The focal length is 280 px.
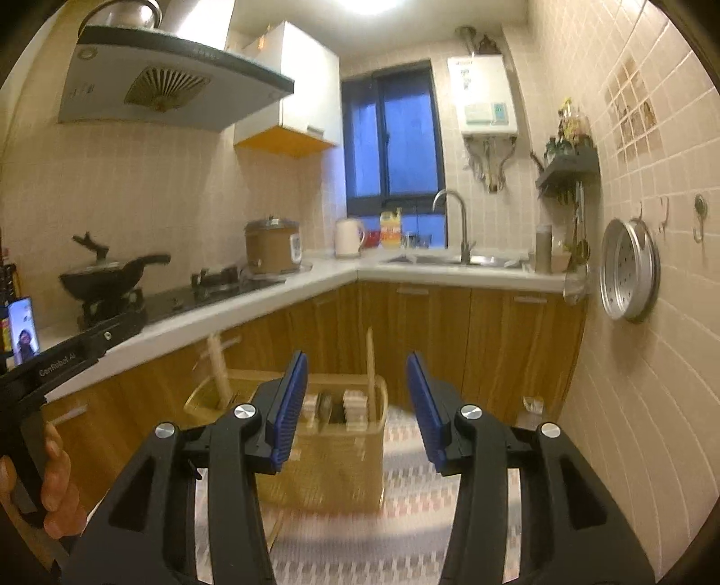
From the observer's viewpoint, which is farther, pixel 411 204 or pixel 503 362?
pixel 411 204

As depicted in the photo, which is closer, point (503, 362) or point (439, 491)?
point (439, 491)

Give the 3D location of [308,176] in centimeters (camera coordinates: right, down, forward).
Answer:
(-32.8, -75.7, 167.2)

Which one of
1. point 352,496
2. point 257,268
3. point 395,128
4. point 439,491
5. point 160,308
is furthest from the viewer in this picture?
point 395,128

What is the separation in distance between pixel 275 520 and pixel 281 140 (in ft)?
5.045

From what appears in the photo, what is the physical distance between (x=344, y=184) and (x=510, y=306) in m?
1.378

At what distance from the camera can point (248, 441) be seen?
6.9 centimetres

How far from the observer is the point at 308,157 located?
1639mm

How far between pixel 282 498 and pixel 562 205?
1559 millimetres

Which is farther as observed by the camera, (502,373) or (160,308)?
(502,373)

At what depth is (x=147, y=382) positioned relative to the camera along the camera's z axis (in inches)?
18.57

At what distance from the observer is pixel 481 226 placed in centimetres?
150.1

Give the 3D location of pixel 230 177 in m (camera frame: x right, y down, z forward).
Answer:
(-0.672, -0.604, 1.242)

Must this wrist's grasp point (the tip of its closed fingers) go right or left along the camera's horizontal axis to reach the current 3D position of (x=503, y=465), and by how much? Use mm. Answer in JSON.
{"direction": "right", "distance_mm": 36}

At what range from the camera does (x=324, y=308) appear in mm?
1090

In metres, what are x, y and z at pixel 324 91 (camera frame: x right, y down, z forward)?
(-0.204, -1.171, 1.288)

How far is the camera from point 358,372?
1384 mm

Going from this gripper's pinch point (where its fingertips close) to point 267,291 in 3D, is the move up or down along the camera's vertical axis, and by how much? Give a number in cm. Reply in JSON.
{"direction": "up", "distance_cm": 4.1}

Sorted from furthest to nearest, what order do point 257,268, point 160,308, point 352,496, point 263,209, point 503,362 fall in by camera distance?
1. point 263,209
2. point 257,268
3. point 503,362
4. point 160,308
5. point 352,496

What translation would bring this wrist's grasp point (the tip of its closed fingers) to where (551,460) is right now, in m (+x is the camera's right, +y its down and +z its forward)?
(0.052, 0.010, -0.077)

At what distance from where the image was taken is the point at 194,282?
869 mm

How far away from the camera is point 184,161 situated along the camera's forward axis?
99.2 cm

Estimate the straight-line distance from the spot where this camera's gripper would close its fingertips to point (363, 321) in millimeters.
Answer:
1201

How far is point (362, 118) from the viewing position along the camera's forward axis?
1759mm

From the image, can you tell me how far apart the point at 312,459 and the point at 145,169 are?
4.148ft

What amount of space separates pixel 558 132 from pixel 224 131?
60.85 inches

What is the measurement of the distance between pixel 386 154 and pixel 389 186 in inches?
9.39
